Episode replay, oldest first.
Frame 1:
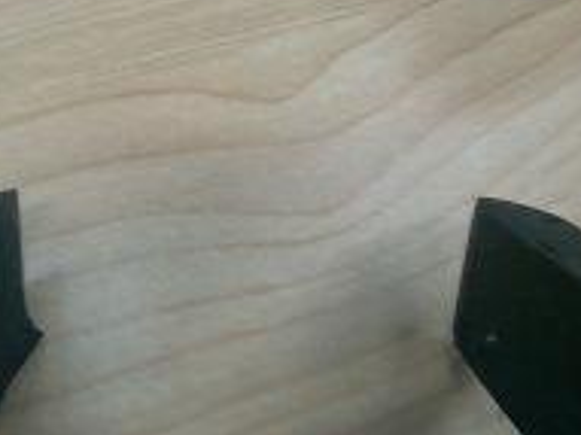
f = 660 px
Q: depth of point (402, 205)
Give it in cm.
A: 12.3
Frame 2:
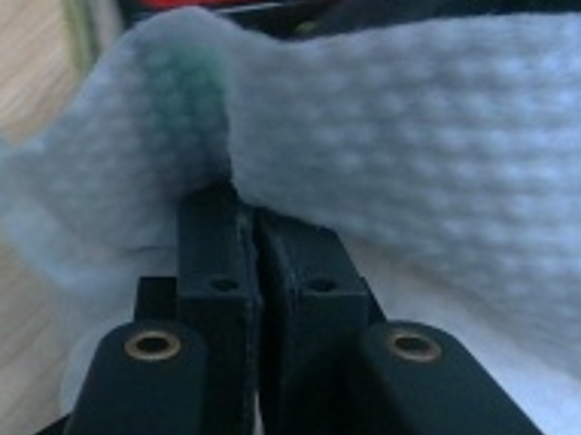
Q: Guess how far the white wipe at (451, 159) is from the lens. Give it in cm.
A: 8.0
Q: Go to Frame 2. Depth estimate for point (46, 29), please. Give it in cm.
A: 21.3
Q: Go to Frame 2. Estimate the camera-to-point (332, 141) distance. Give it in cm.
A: 7.5
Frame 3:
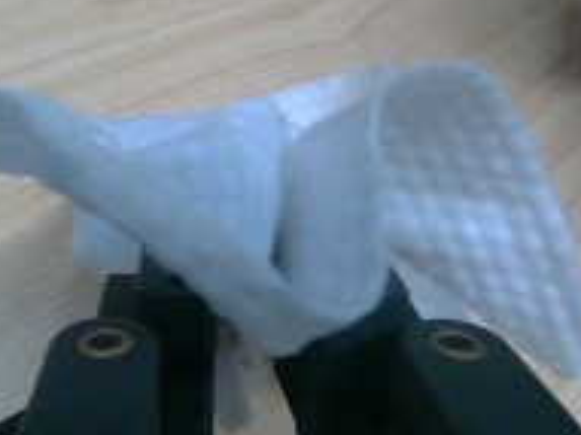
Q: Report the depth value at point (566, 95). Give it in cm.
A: 19.1
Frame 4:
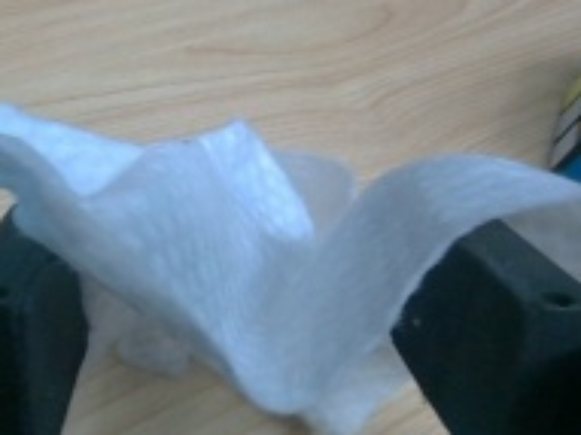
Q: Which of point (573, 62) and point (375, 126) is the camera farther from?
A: point (573, 62)
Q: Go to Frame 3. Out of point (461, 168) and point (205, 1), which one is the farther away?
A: point (205, 1)
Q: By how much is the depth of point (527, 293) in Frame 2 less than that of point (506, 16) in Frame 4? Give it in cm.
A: 22.9
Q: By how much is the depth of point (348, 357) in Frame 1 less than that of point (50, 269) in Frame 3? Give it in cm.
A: 2.9
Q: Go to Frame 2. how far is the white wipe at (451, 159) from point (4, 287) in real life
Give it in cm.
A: 12.3
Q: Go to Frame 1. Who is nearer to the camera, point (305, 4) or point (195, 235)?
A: point (195, 235)
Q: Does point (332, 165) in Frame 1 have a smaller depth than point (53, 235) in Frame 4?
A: no
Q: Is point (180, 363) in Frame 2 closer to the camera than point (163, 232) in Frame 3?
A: yes
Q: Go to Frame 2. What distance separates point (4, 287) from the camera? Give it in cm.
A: 16.0
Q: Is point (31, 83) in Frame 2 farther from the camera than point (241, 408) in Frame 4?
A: yes
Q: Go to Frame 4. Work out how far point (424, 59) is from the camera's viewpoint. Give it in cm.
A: 28.0
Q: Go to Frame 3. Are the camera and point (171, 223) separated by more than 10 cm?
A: no
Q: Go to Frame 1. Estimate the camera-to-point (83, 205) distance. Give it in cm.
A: 11.1
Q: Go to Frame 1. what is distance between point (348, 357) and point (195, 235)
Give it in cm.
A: 3.2
